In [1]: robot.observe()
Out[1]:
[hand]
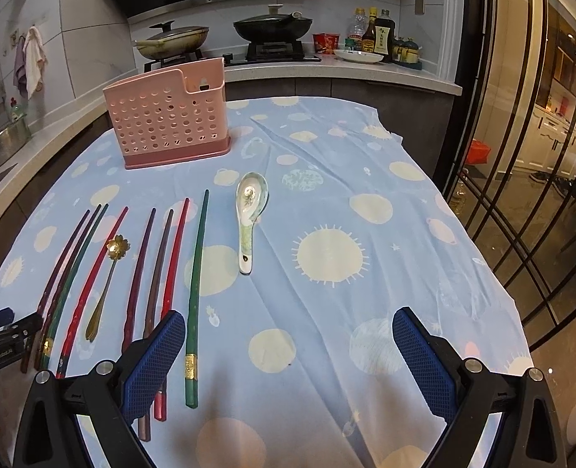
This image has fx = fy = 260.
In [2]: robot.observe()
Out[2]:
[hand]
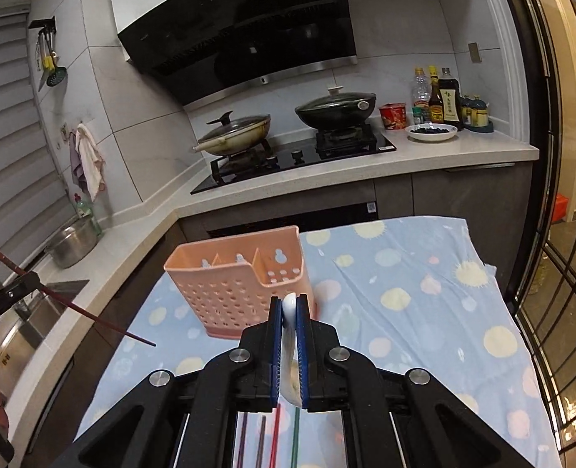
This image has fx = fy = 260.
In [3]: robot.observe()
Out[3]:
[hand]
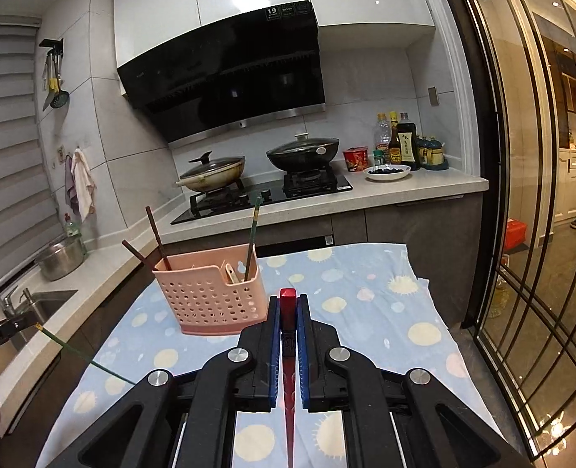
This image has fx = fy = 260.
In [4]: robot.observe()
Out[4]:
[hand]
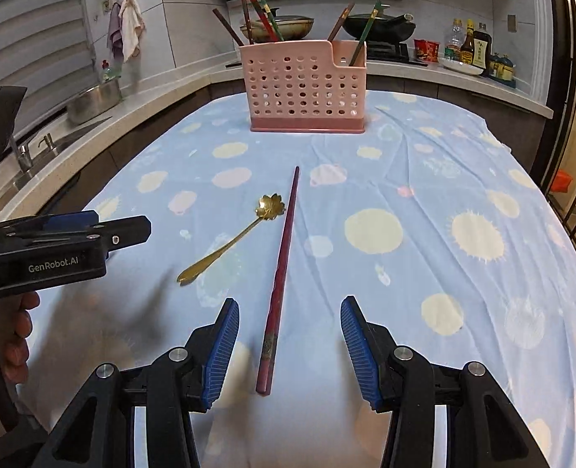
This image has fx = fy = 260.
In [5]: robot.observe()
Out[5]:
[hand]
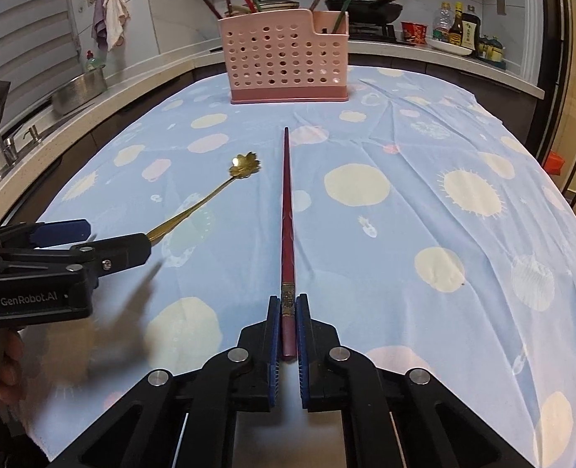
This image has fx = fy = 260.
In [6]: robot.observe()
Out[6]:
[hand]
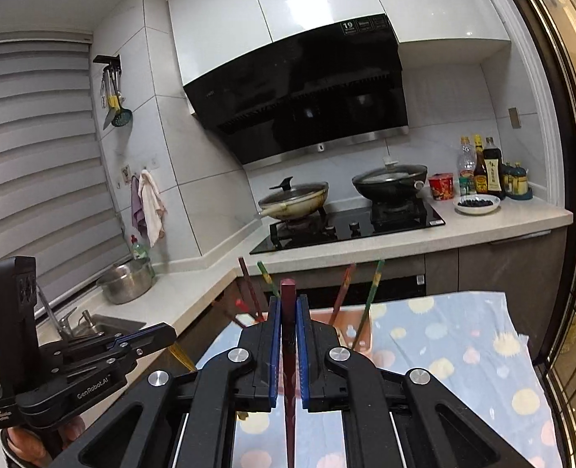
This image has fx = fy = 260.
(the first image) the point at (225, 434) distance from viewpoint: 0.125 m
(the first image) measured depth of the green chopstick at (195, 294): 0.203 m
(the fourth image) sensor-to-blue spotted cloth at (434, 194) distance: 0.243 m
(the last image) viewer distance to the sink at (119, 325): 0.688 m
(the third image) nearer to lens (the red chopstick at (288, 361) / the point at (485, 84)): the red chopstick at (288, 361)
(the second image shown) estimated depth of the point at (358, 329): 0.332 m
